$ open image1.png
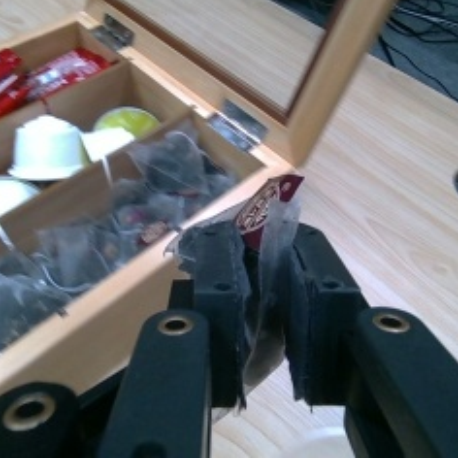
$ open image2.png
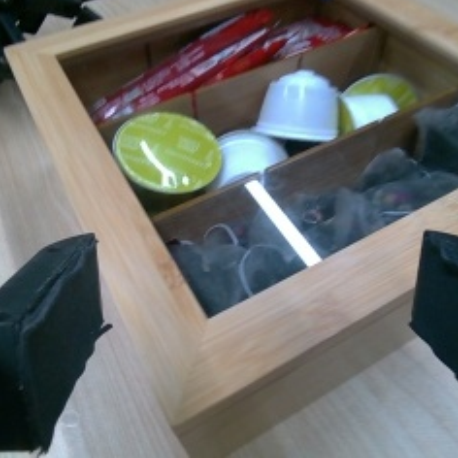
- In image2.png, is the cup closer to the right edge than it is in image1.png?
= yes
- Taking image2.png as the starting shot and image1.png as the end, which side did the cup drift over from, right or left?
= right
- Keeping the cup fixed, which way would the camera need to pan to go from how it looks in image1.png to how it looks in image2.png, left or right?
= left
